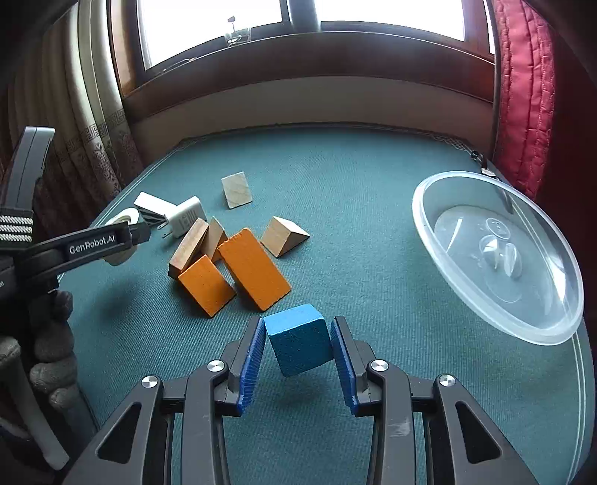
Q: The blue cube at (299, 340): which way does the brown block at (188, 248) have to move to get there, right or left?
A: right
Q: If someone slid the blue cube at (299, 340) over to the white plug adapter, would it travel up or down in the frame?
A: up
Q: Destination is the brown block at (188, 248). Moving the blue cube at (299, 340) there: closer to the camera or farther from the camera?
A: farther
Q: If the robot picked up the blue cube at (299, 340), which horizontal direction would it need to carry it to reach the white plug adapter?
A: left
